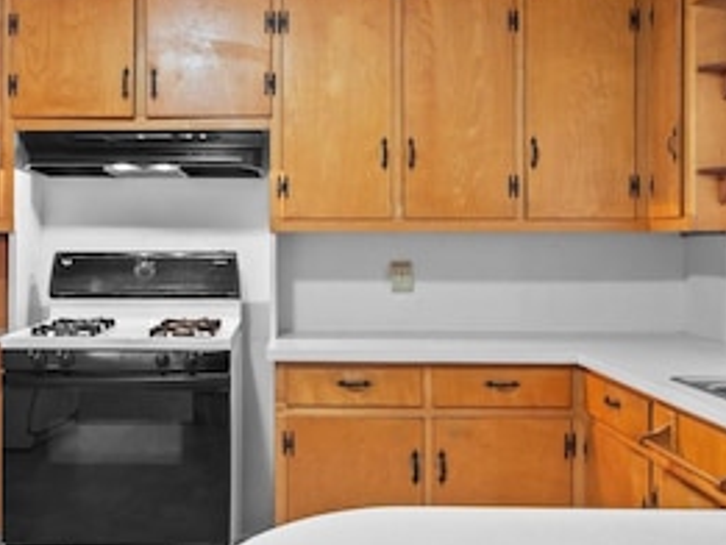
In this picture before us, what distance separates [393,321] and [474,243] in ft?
1.49

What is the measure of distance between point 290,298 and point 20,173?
3.87 ft

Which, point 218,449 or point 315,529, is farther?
point 218,449

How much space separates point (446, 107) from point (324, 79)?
47 cm

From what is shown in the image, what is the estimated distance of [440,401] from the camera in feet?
11.8

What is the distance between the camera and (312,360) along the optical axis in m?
3.56

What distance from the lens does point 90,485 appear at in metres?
3.34

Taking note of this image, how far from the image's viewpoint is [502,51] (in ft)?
12.8

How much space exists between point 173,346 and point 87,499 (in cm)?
59

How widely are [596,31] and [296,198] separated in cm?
126

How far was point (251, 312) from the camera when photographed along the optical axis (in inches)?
162

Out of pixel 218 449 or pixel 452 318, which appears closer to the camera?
pixel 218 449

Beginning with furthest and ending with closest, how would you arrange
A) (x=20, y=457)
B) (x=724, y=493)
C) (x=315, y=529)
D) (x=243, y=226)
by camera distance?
(x=243, y=226) > (x=20, y=457) > (x=724, y=493) > (x=315, y=529)

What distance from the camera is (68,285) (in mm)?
3982

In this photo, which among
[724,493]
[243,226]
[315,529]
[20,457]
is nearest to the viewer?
[315,529]

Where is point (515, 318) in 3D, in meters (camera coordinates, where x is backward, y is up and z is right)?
(-4.23, -0.19, 0.61)

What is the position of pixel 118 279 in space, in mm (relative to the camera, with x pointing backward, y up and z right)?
(-4001, -28, -979)

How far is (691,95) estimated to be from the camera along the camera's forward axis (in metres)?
3.54

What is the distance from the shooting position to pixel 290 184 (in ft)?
12.6

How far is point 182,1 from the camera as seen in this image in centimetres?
381

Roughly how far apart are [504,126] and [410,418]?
1.15 meters

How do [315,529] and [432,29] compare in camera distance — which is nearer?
[315,529]

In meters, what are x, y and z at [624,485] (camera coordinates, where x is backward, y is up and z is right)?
(-3.15, -0.64, 0.77)
